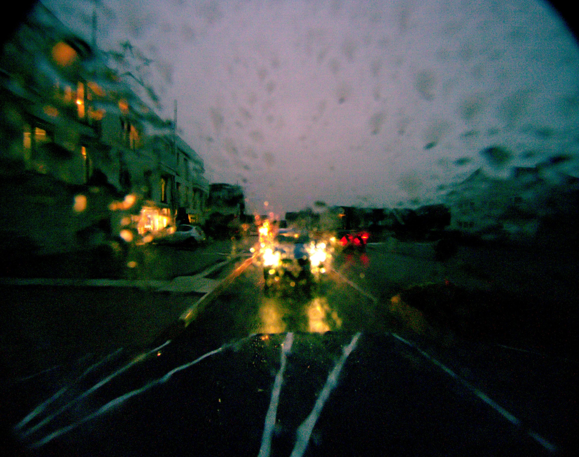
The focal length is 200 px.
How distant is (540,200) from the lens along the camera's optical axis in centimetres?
2111

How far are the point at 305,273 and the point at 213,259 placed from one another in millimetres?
5647

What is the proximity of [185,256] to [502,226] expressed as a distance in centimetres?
3437

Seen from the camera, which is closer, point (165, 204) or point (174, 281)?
point (174, 281)

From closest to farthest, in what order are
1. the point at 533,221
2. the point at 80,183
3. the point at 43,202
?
the point at 43,202 < the point at 80,183 < the point at 533,221

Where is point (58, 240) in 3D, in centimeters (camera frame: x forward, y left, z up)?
(931, 1063, -43)

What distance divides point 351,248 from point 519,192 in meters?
24.7

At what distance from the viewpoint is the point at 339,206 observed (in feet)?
233

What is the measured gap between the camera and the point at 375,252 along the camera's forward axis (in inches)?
554

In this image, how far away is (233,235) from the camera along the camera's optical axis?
77.0 ft

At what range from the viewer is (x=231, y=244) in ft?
59.3

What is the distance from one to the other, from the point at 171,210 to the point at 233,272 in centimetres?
1629

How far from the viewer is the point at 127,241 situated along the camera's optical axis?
12.2 m

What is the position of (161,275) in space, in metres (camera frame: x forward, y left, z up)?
(6.57, 4.16, -1.43)

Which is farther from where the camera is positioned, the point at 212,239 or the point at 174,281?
the point at 212,239

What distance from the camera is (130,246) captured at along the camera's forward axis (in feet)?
44.9

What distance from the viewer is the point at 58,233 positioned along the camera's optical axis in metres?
9.31

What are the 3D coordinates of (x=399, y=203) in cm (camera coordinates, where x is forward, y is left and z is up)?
(1949, -1047, 259)

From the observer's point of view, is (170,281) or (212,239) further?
(212,239)

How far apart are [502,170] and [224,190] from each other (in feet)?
137

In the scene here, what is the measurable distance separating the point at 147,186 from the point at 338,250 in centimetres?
1598

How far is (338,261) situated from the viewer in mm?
10702

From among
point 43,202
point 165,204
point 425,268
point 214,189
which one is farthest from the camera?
point 214,189
